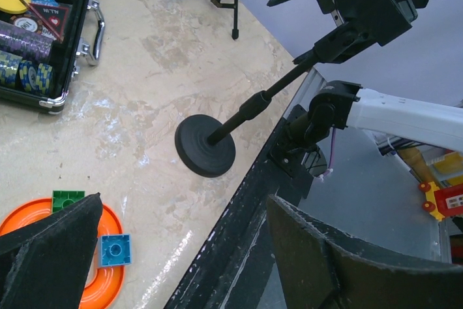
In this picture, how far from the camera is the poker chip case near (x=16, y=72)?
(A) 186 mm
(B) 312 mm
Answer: B
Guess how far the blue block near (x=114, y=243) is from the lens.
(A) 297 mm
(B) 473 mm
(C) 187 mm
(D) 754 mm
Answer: A
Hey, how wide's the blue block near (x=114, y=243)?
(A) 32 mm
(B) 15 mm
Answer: A
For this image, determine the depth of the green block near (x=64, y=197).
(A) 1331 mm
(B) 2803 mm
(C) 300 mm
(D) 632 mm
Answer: C
